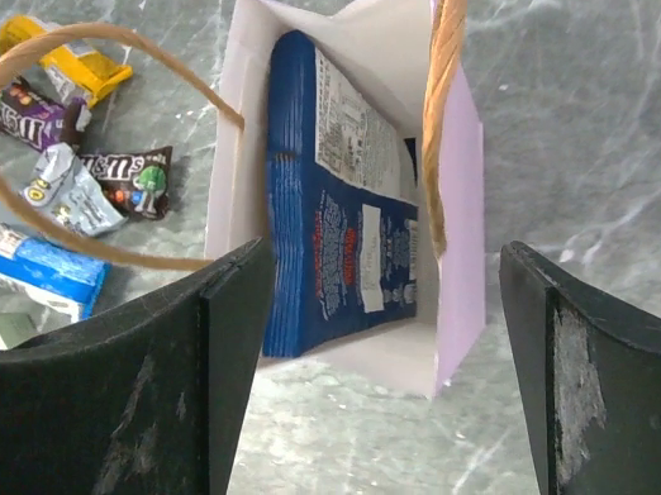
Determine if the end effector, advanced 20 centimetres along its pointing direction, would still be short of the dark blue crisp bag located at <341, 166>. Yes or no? no
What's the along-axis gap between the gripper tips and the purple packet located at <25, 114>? 22.6 centimetres
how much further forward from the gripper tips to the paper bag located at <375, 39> 10.5 centimetres
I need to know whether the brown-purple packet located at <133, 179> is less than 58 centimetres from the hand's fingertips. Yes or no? yes
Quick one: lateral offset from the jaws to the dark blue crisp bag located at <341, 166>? 2.8 centimetres to the left
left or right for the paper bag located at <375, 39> left
